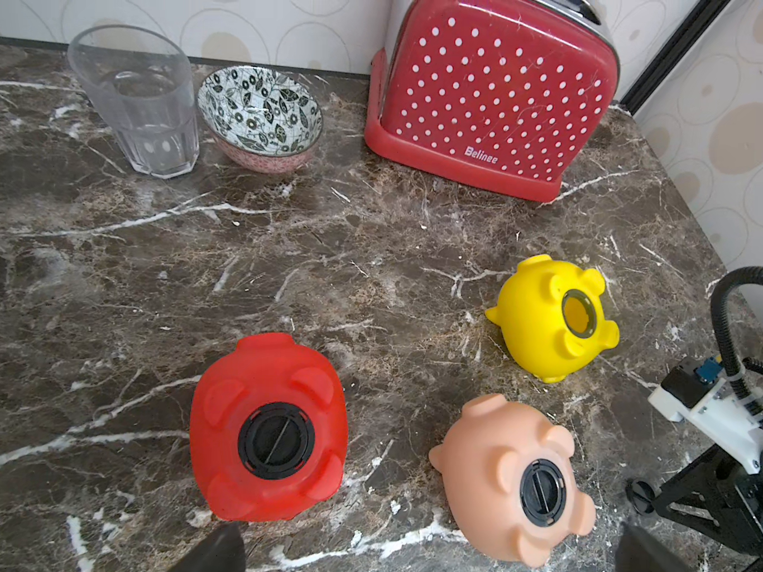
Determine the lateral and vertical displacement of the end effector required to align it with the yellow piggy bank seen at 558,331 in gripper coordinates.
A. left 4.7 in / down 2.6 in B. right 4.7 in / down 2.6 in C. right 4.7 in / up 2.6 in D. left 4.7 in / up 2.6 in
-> B
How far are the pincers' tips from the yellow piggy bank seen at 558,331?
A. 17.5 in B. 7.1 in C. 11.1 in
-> C
